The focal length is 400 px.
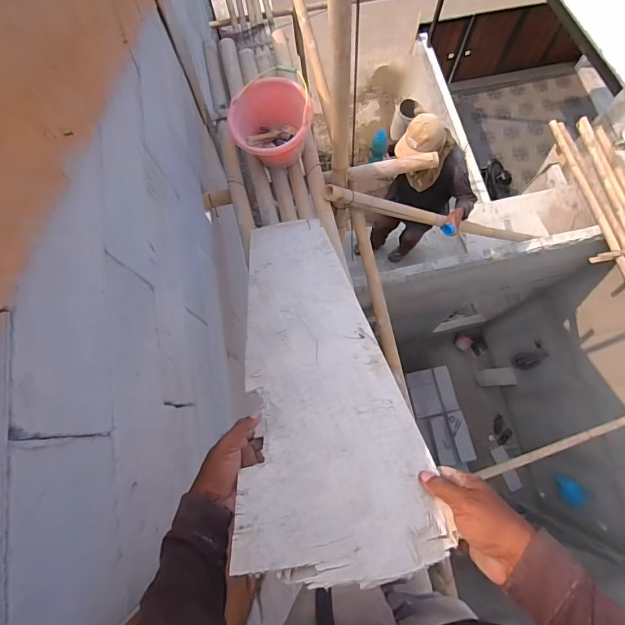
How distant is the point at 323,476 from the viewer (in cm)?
51.0

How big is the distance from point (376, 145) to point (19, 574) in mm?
2052

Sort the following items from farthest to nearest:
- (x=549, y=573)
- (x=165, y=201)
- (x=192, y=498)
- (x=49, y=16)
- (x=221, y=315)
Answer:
(x=221, y=315) > (x=165, y=201) > (x=49, y=16) > (x=192, y=498) > (x=549, y=573)

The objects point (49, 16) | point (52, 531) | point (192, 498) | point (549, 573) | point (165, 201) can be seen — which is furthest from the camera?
point (165, 201)

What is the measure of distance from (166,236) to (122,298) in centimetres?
34.3

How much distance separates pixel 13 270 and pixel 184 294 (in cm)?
61.2

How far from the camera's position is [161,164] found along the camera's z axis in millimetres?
1035

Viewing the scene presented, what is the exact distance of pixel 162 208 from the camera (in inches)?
39.28

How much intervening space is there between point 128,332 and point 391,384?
1.473 feet

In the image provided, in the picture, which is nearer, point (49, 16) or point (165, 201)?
point (49, 16)

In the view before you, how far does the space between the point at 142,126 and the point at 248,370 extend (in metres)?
0.655

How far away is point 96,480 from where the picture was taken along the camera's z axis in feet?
1.772

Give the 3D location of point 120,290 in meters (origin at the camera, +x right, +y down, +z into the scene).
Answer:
(-0.324, -0.039, 0.701)

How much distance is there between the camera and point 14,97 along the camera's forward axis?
0.464 m

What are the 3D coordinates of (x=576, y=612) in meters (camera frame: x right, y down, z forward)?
(0.222, 0.249, 0.338)

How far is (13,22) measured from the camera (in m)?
0.483

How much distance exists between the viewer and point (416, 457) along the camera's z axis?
1.656ft

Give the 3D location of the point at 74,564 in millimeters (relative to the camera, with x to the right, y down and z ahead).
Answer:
(-256, 271, 468)

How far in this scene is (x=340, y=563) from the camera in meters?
0.426

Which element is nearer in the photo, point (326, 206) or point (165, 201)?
point (165, 201)

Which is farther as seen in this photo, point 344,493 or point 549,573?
point 344,493

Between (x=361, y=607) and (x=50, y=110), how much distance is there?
0.810 metres

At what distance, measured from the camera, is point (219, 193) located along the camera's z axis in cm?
153.5
